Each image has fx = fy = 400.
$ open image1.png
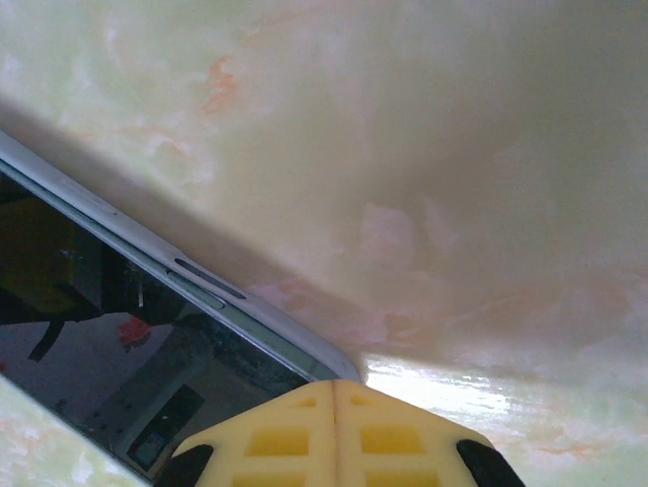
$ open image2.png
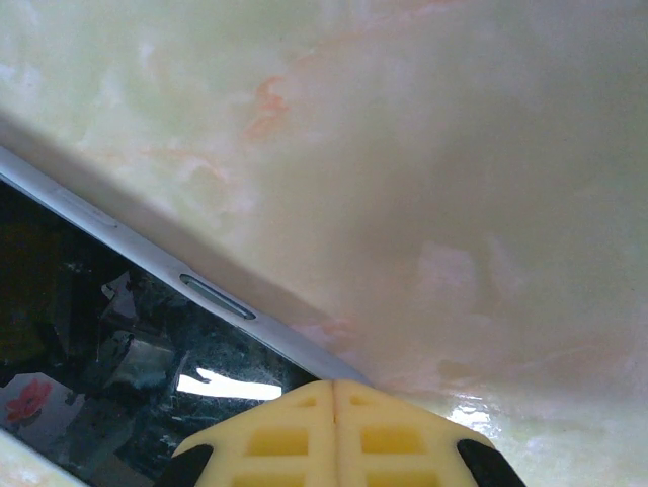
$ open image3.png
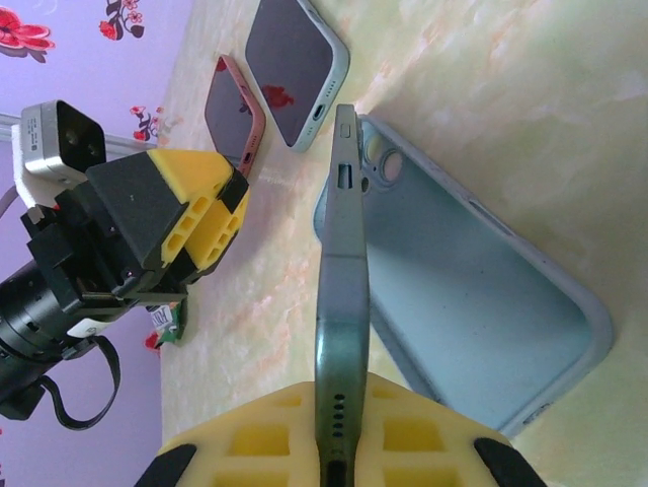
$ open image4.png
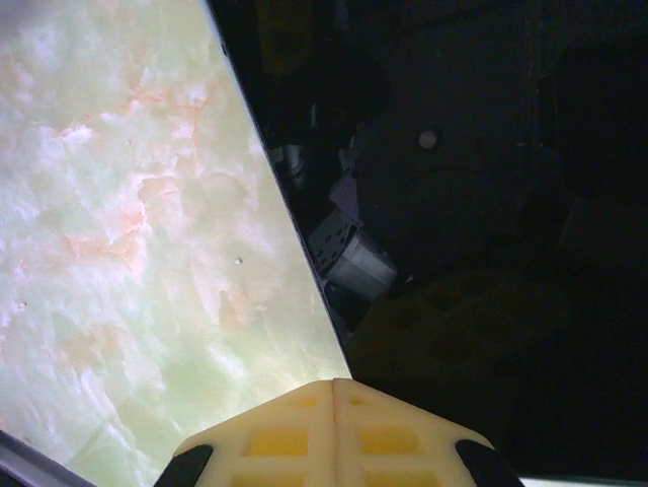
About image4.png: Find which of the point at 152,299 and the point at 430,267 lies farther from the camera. The point at 152,299.
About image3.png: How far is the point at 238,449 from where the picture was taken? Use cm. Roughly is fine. 7 centimeters.
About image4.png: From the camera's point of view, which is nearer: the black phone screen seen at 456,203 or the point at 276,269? The black phone screen seen at 456,203.
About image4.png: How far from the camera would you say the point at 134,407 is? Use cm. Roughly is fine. 18 centimeters.
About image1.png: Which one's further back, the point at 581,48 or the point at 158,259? The point at 158,259.
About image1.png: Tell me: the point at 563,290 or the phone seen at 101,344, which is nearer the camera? The point at 563,290.
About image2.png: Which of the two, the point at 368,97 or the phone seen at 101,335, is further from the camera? The phone seen at 101,335.
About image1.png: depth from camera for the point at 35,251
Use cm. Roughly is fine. 11 centimeters.
